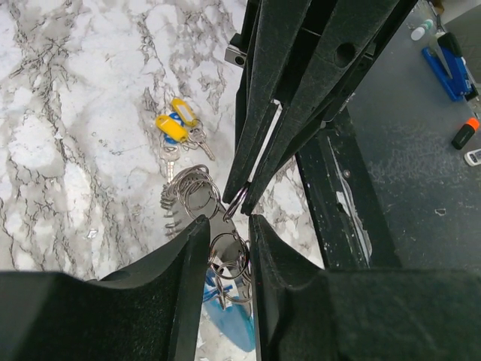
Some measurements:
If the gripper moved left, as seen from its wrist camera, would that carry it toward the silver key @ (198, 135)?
Yes
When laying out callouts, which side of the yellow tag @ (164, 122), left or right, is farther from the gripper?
Left
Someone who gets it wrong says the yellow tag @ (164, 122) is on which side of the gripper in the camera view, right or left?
Right
